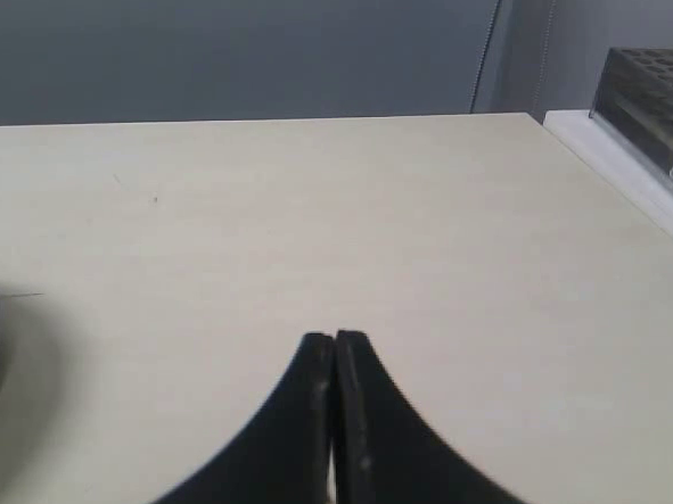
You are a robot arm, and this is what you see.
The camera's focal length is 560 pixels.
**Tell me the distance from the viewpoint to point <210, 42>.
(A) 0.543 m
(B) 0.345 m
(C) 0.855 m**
(C) 0.855 m

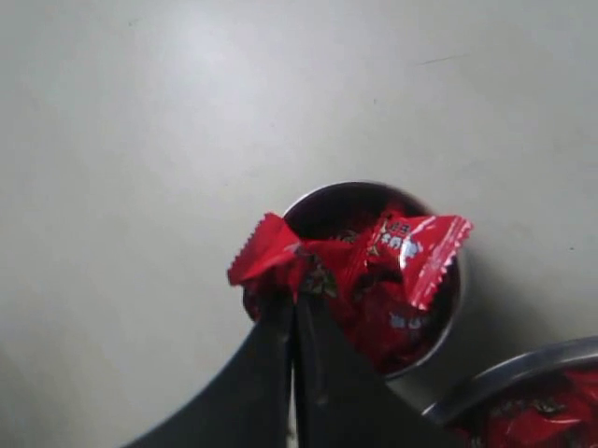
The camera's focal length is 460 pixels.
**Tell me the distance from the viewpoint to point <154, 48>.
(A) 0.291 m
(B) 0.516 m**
(A) 0.291 m

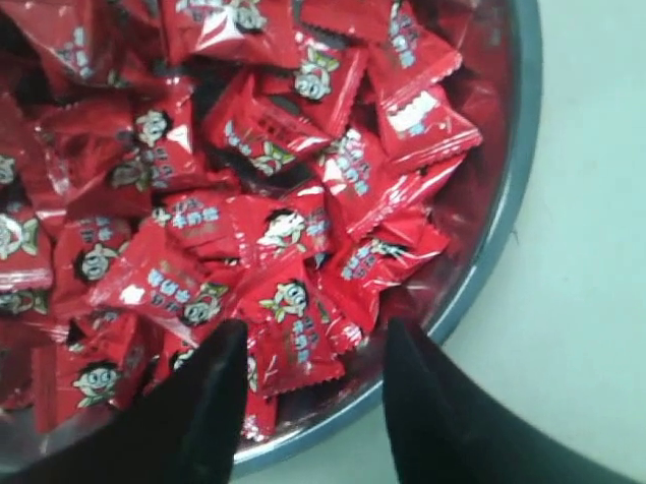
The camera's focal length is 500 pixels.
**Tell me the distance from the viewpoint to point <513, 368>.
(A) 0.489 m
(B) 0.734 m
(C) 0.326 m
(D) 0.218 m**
(D) 0.218 m

